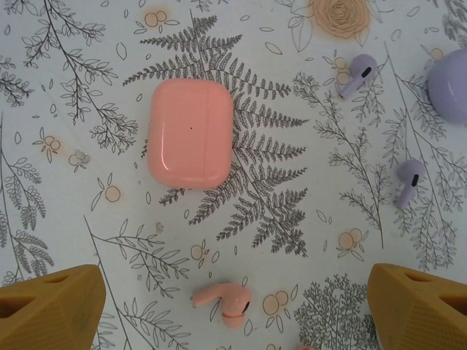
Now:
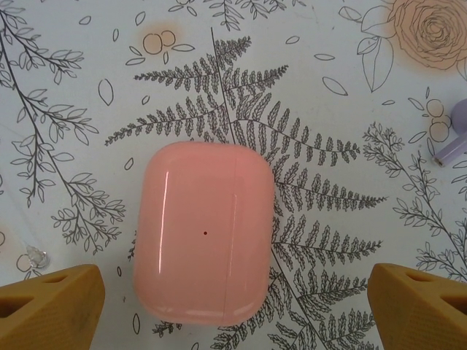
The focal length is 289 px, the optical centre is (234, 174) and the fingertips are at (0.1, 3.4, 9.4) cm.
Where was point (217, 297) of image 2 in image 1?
[199, 169]
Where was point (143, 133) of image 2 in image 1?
[147, 78]
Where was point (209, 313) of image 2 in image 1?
[195, 179]
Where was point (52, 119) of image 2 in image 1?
[87, 68]
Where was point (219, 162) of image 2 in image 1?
[198, 89]
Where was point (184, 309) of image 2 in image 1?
[180, 177]
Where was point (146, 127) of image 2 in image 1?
[149, 74]
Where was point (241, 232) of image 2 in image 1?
[212, 131]
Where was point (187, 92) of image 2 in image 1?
[176, 51]
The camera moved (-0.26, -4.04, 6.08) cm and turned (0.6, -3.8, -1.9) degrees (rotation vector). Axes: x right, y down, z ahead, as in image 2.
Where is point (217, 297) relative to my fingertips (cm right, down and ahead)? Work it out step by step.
In image 1: (199, 169)
Lens distortion: small
Without the rotation = (199, 169) rotated by (-0.6, 3.8, 1.9) degrees = (218, 171)
Disparity in y = 171 − 297 = -126 px
Pixels from centre = 171 − 174 = -3 px
Depth = (focal length × move down − pixels from centre × move ahead) ÷ disparity = (289 × (-4.04) − (-3) × 6.08) ÷ (-126) = (-1167.56 − (-18.24)) ÷ (-126) = -1149.32 ÷ (-126) = 9.1 cm
Right of the camera = (x − centre x) × depth ÷ focal length = (217 − 234) × 9.1 ÷ 289 = -0.5 cm
Down from the camera = (y − centre y) × depth ÷ focal length = (297 − 174) × 9.1 ÷ 289 = 3.9 cm
From the fingertips = (right, down, depth) − fingertips = (-0.5, 3.9, 9.1) − (0.1, 3.4, 9.4) = (-0.6, 0.5, -0.3) cm
If I closed now, would that point be between the fingertips? yes
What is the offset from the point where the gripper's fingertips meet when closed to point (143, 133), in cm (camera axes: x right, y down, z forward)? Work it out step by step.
In image 1: (147, 78)
Lens distortion: small
Without the rotation = (147, 78) rotated by (-0.6, 3.8, 1.9) degrees = (171, 80)
Disparity in y = 80 − 133 = -53 px
Pixels from centre = 80 − 174 = -94 px
Depth = (focal length × move down − pixels from centre × move ahead) ÷ disparity = (289 × (-4.04) − (-94) × 6.08) ÷ (-53) = (-1167.56 − (-571.52)) ÷ (-53) = -596.04 ÷ (-53) = 11.2 cm
Right of the camera = (x − centre x) × depth ÷ focal length = (143 − 234) × 11.2 ÷ 289 = -3.5 cm
Down from the camera = (y − centre y) × depth ÷ focal length = (133 − 174) × 11.2 ÷ 289 = -1.6 cm
From the fingertips = (right, down, depth) − fingertips = (-3.5, -1.6, 11.2) − (0.1, 3.4, 9.4) = (-3.6, -5.0, 1.8) cm
If I closed now, would that point be between the fingertips? no
